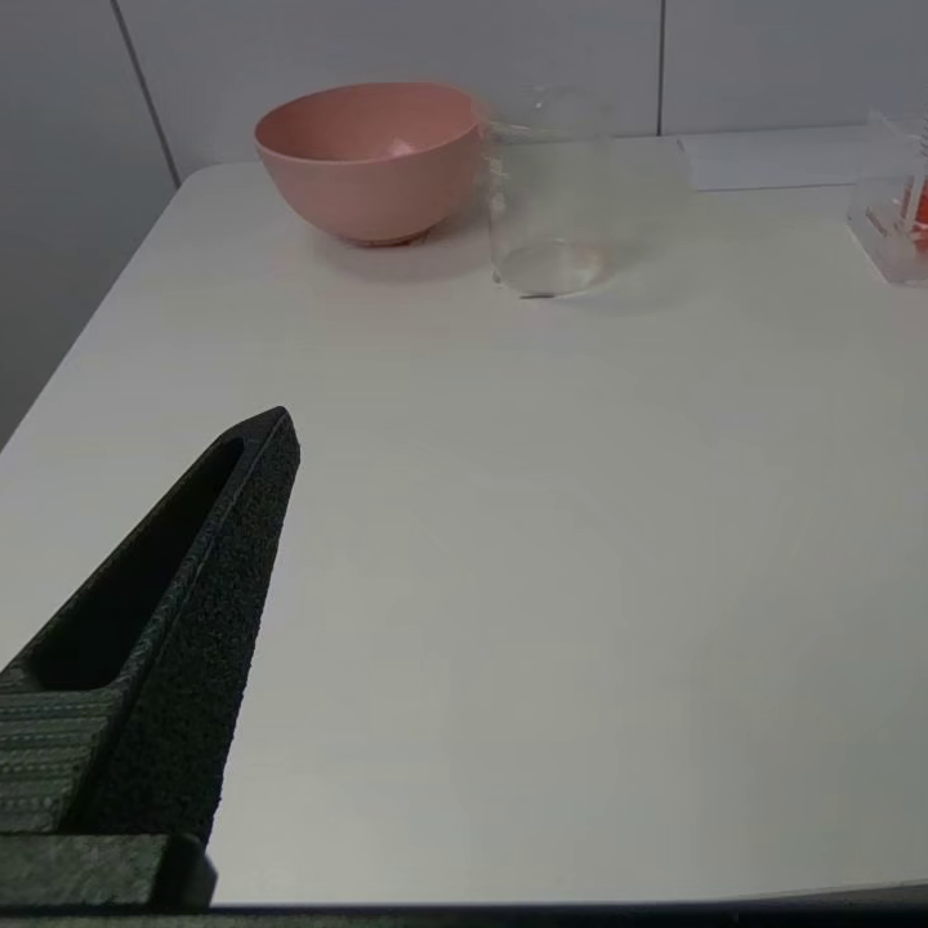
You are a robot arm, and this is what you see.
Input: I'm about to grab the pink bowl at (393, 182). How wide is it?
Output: 129 millimeters.
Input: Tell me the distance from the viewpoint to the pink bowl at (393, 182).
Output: 494 millimeters.
